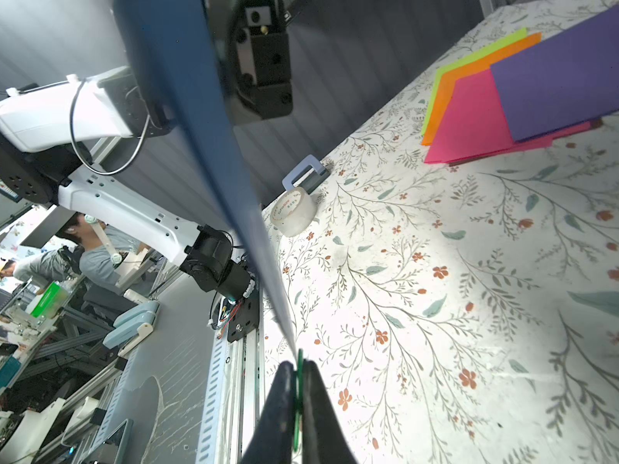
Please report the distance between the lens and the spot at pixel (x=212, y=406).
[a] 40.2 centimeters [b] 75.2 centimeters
a
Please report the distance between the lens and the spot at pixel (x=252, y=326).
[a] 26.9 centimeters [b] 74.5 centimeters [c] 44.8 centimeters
c
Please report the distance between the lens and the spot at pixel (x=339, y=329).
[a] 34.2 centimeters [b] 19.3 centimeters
a
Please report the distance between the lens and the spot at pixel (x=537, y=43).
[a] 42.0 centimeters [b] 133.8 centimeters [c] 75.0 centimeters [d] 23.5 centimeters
a
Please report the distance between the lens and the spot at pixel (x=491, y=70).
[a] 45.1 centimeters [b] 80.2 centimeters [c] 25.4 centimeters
a
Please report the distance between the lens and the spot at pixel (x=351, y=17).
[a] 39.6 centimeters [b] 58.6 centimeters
b
